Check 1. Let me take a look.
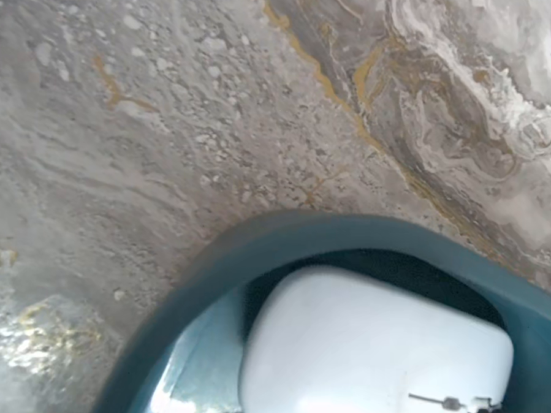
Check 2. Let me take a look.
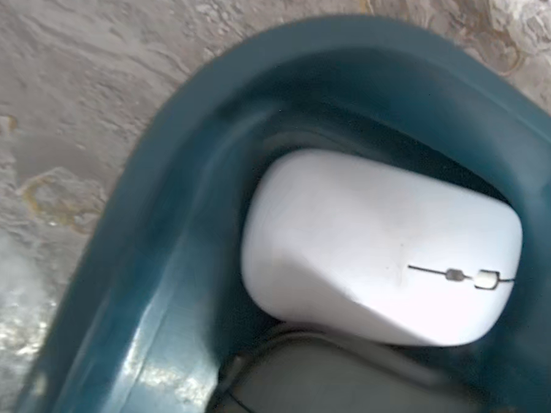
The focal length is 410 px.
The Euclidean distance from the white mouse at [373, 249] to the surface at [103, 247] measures eight centimetres.
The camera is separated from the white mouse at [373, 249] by thirteen centimetres.
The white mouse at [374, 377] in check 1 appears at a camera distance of thirteen centimetres.
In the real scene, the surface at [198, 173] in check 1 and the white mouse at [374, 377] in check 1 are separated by eight centimetres, point to point.
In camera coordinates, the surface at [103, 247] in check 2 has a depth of eight centimetres.
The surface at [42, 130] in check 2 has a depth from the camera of thirteen centimetres.
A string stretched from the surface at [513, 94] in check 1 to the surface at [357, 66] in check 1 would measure seven centimetres.
